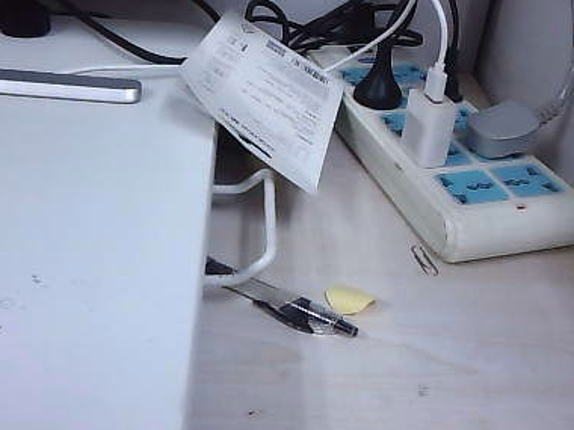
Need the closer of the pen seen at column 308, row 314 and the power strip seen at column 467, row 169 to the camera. The pen is closer to the camera.
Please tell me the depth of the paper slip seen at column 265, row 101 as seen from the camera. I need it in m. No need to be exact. Estimated at 0.44 meters.
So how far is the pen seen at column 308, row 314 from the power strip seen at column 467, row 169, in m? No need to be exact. Around 0.15 meters.
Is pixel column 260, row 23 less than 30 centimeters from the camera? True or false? false
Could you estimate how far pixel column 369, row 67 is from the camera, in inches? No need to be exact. 21 inches from the camera.
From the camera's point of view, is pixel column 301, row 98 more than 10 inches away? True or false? true
